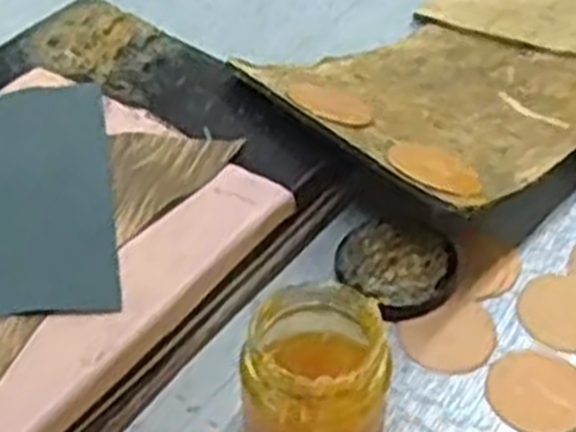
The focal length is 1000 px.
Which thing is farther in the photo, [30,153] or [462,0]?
[462,0]

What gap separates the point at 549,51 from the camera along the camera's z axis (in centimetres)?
58.0

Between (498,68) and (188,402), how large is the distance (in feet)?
0.88

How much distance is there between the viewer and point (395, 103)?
0.53 meters

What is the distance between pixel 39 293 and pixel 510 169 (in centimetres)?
22.9

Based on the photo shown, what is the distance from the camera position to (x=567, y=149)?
505mm

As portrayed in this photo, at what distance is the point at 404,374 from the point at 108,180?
0.17 m

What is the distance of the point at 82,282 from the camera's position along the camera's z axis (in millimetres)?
436

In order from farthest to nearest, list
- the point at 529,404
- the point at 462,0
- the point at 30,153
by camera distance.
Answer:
the point at 462,0
the point at 30,153
the point at 529,404

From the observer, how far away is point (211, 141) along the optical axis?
498 mm

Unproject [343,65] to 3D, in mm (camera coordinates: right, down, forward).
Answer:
(31, -85, 567)

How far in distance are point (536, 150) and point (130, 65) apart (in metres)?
0.22

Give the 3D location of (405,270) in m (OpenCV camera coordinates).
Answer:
(0.056, 0.026, 0.478)

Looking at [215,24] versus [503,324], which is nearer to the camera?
[503,324]

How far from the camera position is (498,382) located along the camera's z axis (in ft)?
1.46

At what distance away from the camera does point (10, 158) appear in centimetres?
48.3

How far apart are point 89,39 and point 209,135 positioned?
0.340 ft

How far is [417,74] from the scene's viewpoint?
0.57 meters

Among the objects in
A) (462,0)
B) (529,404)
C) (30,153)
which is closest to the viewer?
(529,404)

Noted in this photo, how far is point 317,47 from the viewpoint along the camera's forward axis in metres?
0.63

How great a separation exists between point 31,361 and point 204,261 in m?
0.09

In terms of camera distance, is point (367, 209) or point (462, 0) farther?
point (462, 0)

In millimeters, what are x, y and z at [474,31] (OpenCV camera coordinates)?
(113, -112, 613)
